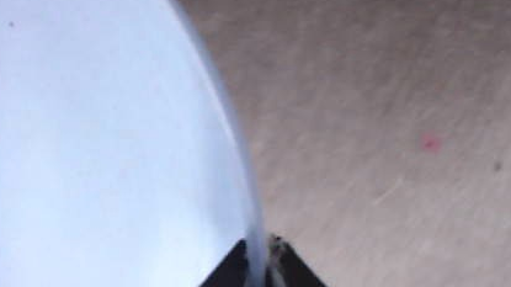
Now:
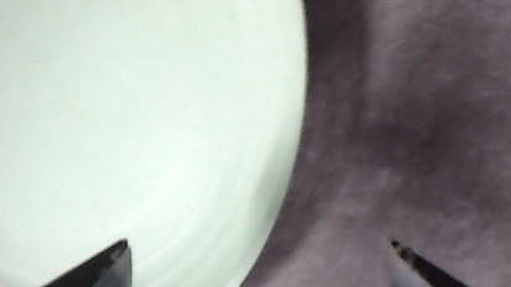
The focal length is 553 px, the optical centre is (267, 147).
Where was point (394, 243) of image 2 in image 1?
on the gripper
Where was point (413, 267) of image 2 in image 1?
on the gripper
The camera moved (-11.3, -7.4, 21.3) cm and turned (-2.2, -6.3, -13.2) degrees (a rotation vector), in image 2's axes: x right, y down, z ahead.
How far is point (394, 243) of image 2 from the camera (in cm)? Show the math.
Same point in image 1: it moves with the camera, so can't triangulate
Depth by eye ≈ 13.4 cm
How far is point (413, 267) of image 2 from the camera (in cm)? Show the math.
Same point in image 1: it moves with the camera, so can't triangulate
Depth by eye ≈ 11.7 cm
